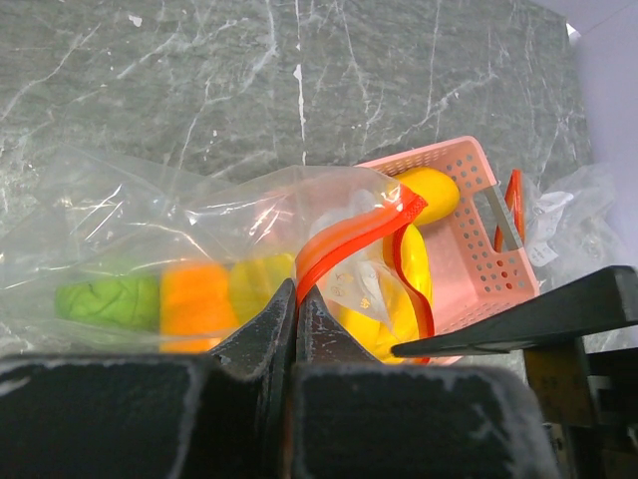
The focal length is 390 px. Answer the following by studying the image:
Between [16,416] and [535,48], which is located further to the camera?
[535,48]

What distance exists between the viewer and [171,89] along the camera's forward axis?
0.39 m

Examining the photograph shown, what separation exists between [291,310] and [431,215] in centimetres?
35.8

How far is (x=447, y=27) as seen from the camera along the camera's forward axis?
60.6 centimetres

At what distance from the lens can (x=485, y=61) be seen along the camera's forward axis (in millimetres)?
634

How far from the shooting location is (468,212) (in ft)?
1.59

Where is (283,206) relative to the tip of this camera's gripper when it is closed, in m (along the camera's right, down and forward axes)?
(-0.036, -0.055, 0.248)

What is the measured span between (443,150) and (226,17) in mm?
288

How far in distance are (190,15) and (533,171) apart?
1.806ft

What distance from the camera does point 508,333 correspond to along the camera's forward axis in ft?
0.59

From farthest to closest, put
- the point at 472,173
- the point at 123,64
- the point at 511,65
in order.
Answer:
the point at 511,65, the point at 472,173, the point at 123,64

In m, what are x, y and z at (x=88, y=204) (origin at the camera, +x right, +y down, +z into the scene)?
(-0.201, -0.033, 0.338)

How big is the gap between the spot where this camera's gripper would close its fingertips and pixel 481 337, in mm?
91

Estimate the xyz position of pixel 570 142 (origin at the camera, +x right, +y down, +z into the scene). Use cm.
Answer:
(45.8, -18.1, 70.0)

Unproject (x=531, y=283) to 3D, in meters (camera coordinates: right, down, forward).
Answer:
(0.249, 0.049, 0.451)

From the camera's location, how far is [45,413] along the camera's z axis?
0.03 m

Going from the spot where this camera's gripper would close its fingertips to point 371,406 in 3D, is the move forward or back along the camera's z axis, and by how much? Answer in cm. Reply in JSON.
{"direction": "back", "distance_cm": 11.8}

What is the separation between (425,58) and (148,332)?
20.72 inches

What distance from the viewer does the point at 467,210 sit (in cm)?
48.6

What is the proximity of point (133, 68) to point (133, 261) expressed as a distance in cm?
19.1

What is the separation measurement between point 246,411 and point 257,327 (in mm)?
49

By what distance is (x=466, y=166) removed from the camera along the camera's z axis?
46.9 cm

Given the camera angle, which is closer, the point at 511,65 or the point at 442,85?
the point at 442,85

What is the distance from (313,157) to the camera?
1.476 feet

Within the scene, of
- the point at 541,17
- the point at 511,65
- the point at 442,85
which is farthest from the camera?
the point at 541,17

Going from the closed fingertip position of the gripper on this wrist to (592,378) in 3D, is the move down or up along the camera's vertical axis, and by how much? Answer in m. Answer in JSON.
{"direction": "down", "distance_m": 0.043}

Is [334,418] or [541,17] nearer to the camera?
[334,418]
